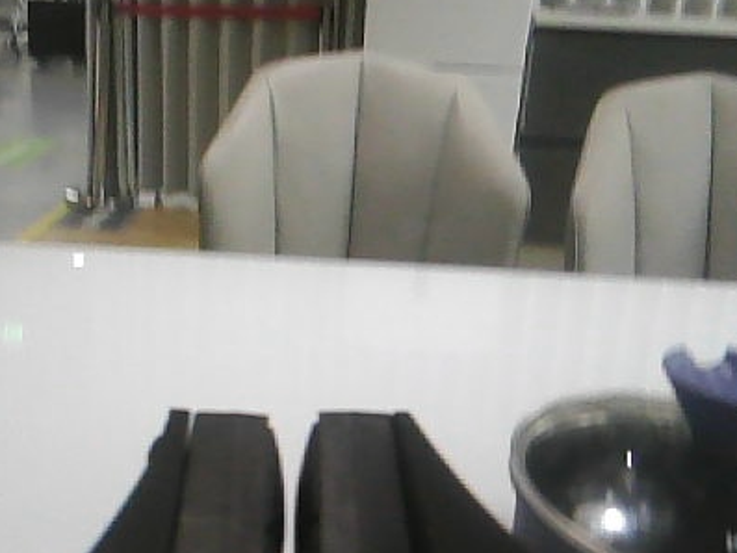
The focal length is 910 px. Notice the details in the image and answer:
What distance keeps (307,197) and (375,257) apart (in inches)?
5.61

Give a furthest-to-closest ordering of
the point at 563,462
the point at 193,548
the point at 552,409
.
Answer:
the point at 552,409, the point at 563,462, the point at 193,548

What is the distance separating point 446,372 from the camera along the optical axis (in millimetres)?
705

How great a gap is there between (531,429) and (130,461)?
0.249 m

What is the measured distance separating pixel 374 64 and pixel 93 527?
1077 millimetres

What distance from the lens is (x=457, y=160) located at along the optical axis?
4.482ft

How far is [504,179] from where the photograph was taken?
133.0cm

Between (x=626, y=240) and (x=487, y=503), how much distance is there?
90.2 cm

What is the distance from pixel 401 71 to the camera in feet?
4.657

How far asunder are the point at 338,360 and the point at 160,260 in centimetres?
28.4

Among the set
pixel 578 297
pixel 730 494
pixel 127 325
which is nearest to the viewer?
pixel 730 494

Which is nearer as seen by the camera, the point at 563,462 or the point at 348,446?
the point at 348,446

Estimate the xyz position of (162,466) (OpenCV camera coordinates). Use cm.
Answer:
(-2.2, 2.1, 9.8)

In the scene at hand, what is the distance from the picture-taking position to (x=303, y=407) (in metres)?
0.628

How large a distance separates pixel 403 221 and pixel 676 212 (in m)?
0.401

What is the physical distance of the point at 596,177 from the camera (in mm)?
1329

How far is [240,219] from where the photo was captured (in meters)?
1.330

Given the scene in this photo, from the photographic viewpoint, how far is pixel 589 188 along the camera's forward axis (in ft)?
4.332

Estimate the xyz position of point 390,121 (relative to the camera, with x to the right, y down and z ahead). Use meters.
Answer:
(0.034, -0.239, 1.407)

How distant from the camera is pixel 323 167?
1403mm

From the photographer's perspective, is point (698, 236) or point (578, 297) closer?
point (578, 297)

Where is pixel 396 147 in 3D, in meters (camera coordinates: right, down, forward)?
(0.042, -0.199, 1.405)

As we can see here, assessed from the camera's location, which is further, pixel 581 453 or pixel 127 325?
pixel 127 325
